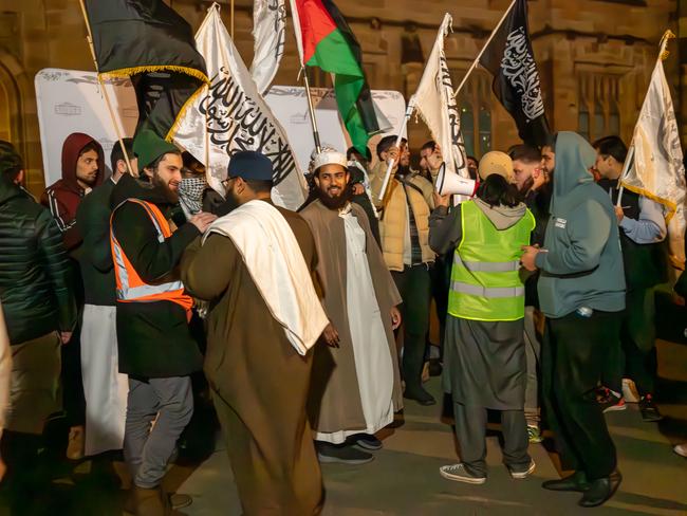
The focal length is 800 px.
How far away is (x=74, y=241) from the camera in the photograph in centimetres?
604

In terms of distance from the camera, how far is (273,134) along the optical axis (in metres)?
6.07

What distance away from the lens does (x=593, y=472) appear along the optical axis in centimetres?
477

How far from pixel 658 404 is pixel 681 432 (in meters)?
0.81

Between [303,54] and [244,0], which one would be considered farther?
[244,0]

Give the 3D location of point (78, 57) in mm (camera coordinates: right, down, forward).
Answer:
(-2842, -2150, 8633)

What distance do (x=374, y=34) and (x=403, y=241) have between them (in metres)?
4.75

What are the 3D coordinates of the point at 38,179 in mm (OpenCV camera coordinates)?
(-3243, -838, 8555)

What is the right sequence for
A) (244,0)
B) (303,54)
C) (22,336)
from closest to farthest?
(22,336) < (303,54) < (244,0)

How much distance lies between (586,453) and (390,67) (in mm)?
7316

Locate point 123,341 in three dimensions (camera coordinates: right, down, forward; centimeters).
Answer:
(-124, 47, 454)

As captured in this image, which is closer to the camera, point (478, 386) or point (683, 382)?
point (478, 386)

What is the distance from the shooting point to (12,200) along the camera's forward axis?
4641 mm

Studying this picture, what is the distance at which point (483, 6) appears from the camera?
38.4ft

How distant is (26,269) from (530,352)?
365 centimetres

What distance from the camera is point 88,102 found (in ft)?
24.4

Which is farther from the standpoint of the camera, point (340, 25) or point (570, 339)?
point (340, 25)

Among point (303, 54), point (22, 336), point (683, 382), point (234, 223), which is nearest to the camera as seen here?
point (234, 223)

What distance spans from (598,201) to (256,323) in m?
2.19

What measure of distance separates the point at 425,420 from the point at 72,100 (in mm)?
4285

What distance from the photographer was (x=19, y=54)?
27.6 ft

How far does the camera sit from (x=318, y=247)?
546 cm

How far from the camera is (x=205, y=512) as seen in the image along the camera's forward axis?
4.73 metres
